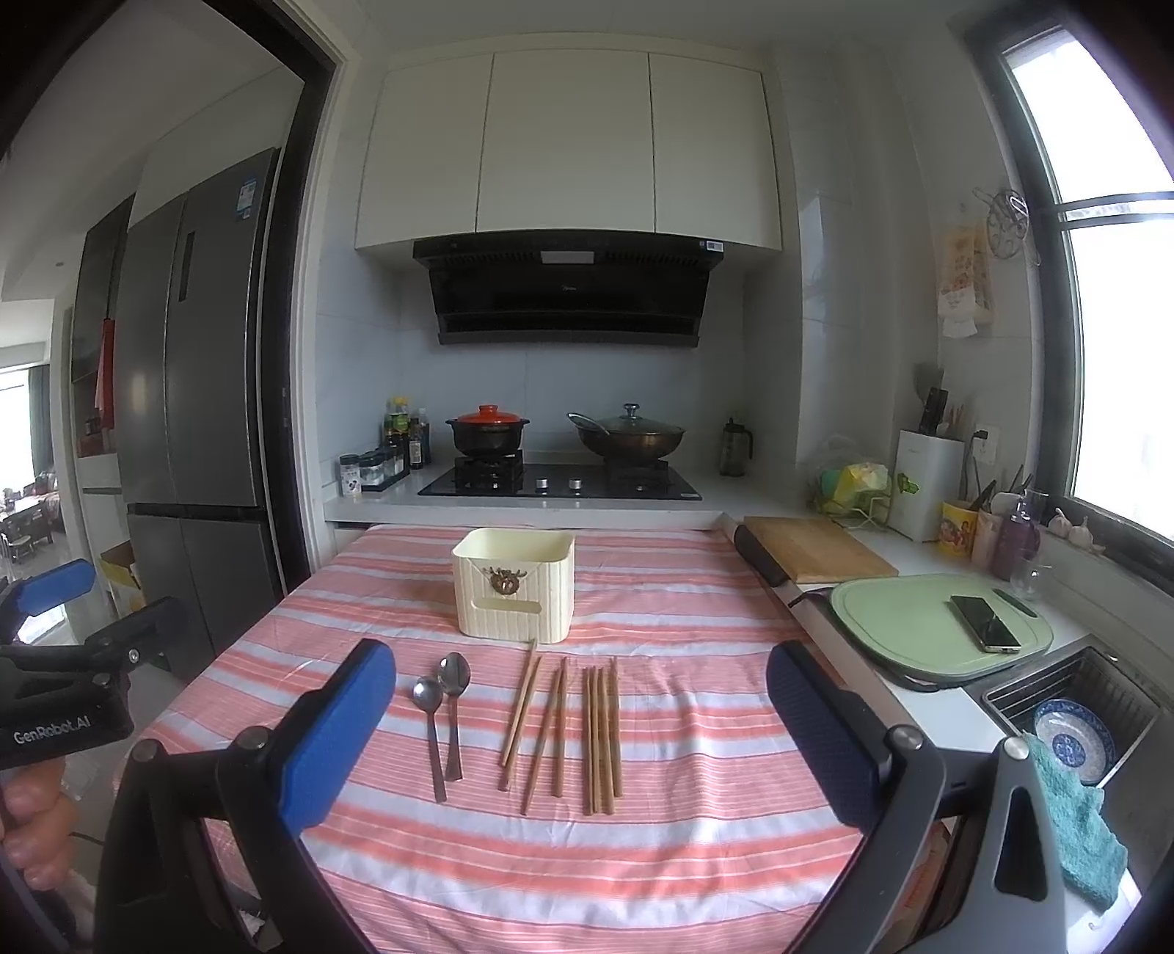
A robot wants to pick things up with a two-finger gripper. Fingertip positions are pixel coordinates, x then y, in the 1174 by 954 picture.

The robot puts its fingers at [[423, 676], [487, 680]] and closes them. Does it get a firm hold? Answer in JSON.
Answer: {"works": true}

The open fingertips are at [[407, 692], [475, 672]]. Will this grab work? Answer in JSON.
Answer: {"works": true}

